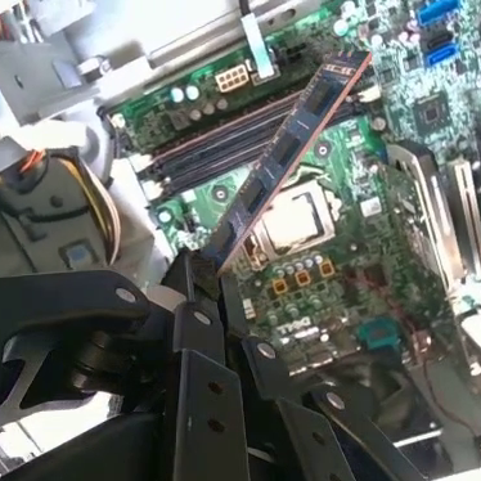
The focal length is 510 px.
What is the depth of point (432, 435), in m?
0.276
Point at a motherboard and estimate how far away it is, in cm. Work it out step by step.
Location: (396, 232)
Opposite edges: (288, 25), (444, 341)
Size in the image = √((444 - 288)² + (341 - 25)²) = 352 px
Real size ≈ 24.1 cm
Distance = focal length · real size / size in the image = 510 · 24.1 / 352 = 34.9 cm
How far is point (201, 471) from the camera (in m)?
0.071
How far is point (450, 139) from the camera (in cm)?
33.8
